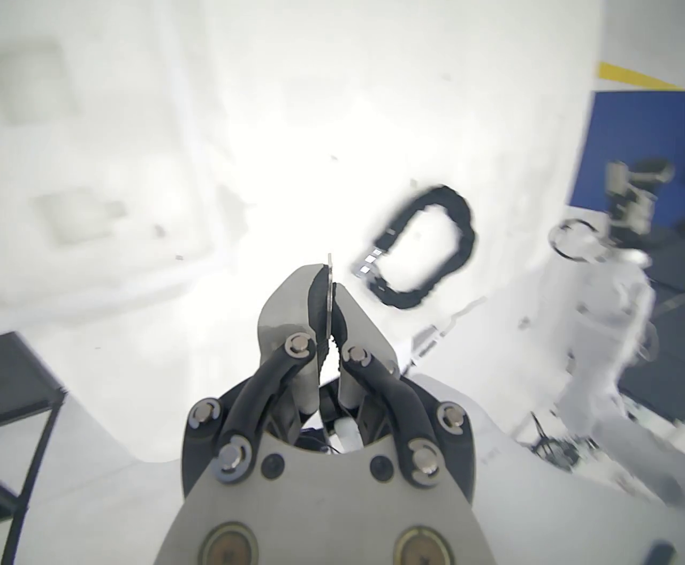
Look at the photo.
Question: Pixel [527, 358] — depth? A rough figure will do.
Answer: That's 300 cm.

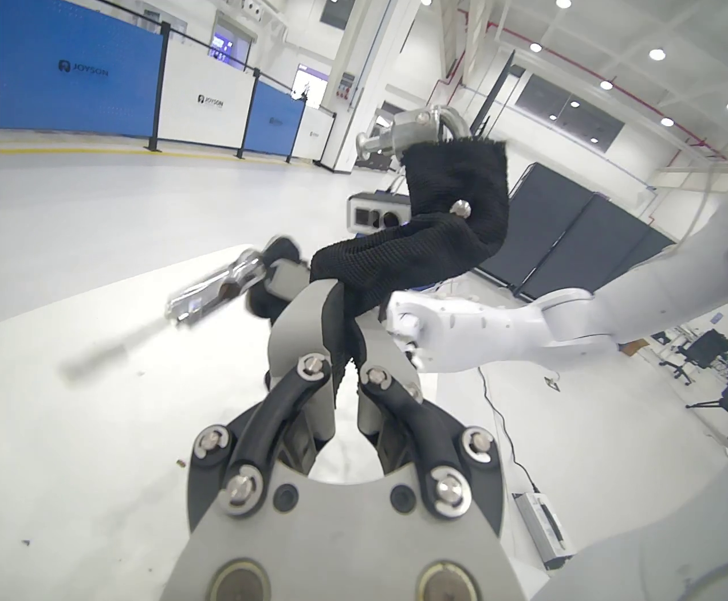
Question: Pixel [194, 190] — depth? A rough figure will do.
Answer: That's 239 cm.

